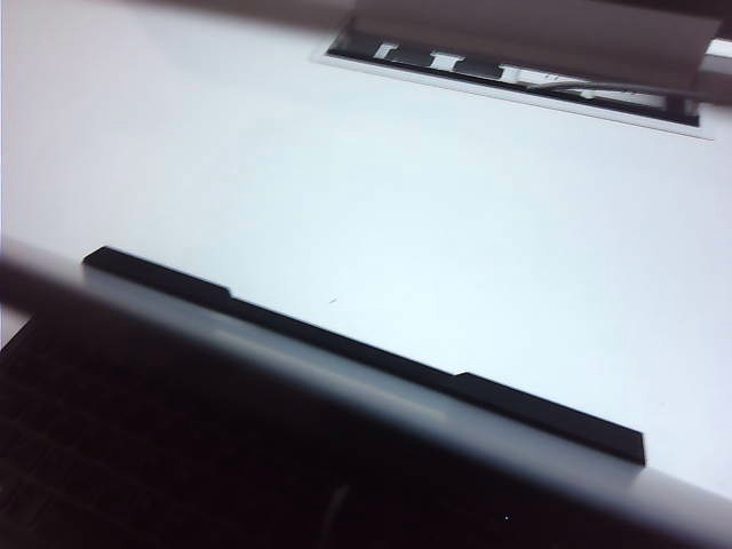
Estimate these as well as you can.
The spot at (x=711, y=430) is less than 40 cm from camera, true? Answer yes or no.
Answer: Yes.
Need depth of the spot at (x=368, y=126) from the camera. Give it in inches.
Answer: Around 18.7 in.
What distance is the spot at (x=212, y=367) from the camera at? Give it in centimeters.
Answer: Somewhere near 30.0 cm.
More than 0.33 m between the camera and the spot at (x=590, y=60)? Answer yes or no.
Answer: Yes.
